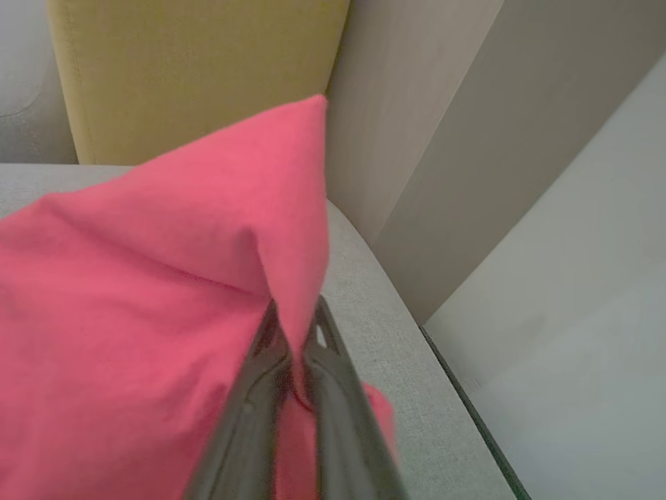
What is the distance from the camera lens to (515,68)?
31.5cm

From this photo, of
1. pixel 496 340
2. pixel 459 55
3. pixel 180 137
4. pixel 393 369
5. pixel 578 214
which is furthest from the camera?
pixel 496 340

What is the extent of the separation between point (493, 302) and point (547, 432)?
0.19 meters

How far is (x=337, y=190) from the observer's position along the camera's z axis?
488 millimetres

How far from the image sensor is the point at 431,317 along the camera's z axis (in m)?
0.65

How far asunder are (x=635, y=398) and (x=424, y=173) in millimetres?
358

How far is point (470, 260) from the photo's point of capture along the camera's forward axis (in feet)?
1.77

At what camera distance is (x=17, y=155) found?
1.249 ft

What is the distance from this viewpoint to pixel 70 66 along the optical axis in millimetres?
331

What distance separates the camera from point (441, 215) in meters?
0.43

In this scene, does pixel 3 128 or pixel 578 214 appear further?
pixel 578 214

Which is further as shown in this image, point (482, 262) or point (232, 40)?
point (482, 262)

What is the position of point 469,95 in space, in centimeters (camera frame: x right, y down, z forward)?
(11.8, -13.5, 32.4)

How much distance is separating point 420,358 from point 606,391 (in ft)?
1.09

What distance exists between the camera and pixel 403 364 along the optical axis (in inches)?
9.99

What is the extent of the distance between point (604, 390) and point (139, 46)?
65.4 cm

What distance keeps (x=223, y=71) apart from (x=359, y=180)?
197 mm

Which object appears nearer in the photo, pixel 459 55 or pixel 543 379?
pixel 459 55

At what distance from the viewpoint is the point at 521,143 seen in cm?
38.9

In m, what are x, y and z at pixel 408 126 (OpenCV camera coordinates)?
(0.076, -0.125, 0.369)

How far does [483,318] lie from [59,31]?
0.66 metres

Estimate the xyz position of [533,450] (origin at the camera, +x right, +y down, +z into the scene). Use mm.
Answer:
(287, 287, 494)

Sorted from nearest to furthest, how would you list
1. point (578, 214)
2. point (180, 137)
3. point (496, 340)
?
point (180, 137)
point (578, 214)
point (496, 340)
